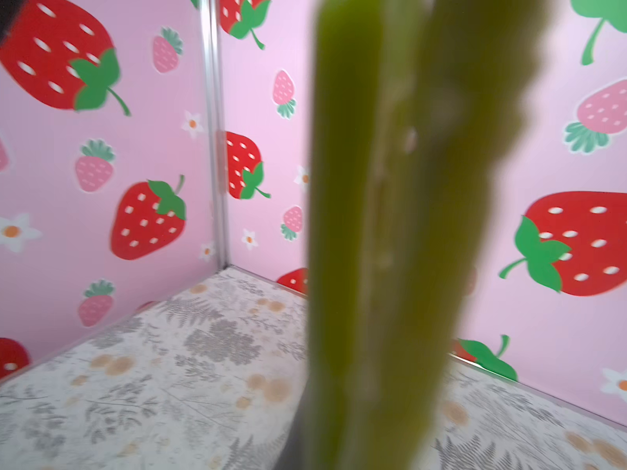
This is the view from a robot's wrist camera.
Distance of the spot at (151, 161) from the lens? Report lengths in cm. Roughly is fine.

62

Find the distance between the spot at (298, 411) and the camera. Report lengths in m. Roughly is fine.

0.42

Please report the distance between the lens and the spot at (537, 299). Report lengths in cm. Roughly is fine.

45

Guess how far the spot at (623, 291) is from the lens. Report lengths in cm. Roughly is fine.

39

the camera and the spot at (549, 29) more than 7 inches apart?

Yes.

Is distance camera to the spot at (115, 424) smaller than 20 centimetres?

No.

